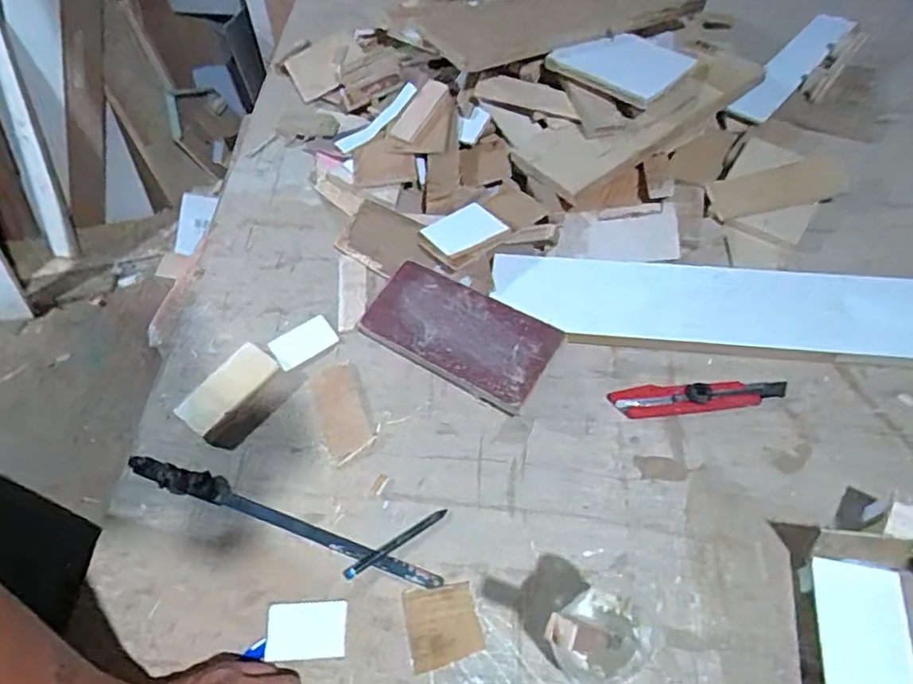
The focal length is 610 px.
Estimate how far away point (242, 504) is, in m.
0.547
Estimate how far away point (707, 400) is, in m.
0.580
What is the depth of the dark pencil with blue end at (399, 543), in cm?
53.5
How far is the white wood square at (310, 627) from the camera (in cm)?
50.2
